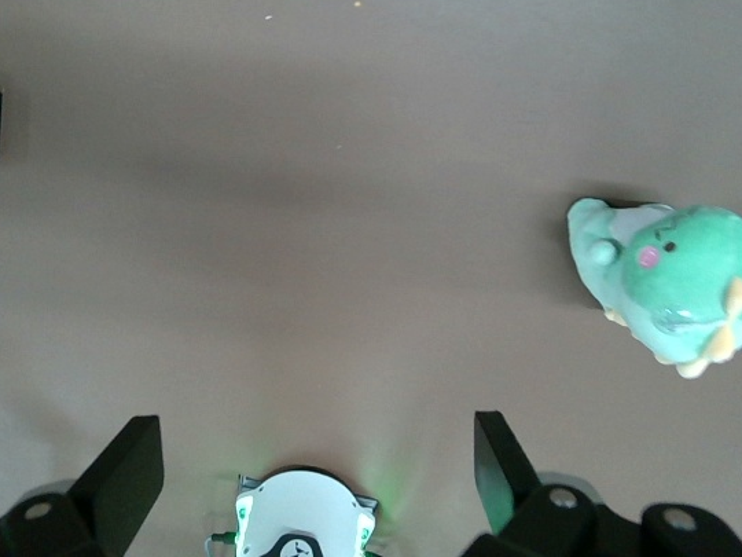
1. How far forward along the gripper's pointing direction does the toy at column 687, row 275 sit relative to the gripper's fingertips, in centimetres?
21.8 centimetres.
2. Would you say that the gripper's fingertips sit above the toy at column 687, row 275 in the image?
No.
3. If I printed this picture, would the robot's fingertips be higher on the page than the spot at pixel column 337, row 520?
Yes.
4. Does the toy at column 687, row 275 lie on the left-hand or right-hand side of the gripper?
Right.
